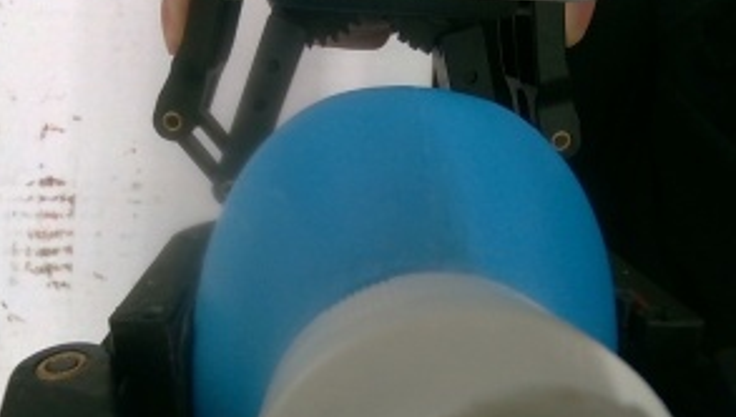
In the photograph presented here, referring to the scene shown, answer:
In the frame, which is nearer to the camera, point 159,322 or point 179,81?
point 159,322

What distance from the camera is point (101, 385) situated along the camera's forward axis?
2.55 inches

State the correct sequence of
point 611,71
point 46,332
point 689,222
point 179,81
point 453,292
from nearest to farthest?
point 453,292 → point 179,81 → point 46,332 → point 689,222 → point 611,71

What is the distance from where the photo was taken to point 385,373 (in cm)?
4.9

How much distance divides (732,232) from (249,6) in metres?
0.326

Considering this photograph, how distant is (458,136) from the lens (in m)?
0.074

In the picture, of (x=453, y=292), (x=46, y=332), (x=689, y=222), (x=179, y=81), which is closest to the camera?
(x=453, y=292)

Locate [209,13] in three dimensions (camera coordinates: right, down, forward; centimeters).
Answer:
(-3.7, -4.5, 12.5)

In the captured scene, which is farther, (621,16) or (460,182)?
(621,16)

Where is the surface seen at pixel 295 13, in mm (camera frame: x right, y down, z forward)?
(-17, -45, 127)

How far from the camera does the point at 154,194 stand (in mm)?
343

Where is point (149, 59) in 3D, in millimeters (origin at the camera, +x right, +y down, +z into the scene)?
(-140, -96, 341)

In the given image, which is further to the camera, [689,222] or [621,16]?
[621,16]

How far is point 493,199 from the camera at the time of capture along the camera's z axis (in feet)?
0.231

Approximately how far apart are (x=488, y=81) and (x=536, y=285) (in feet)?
0.257

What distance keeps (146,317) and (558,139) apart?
0.110 meters

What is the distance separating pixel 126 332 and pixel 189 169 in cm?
28.8

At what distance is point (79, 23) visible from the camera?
33.6 cm

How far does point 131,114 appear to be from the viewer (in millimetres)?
341

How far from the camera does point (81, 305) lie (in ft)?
1.111

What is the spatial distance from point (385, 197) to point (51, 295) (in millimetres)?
343

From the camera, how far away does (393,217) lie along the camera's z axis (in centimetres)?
6.8

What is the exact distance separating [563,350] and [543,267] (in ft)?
0.067
